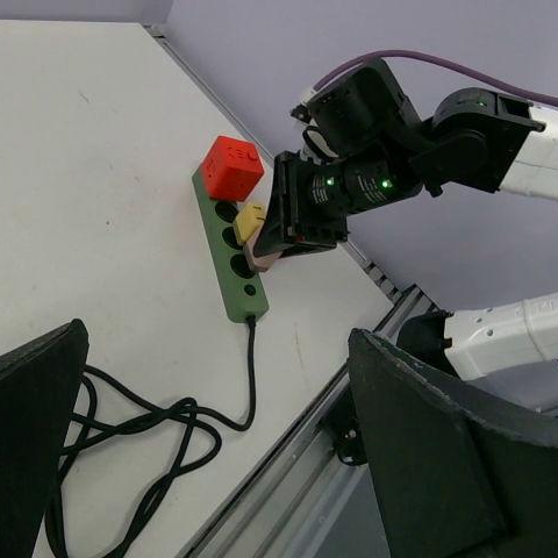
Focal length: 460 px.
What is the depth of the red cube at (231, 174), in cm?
61.3
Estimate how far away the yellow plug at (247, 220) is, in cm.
58.1
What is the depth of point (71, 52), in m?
0.699
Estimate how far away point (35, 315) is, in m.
0.444
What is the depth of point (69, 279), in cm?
48.4
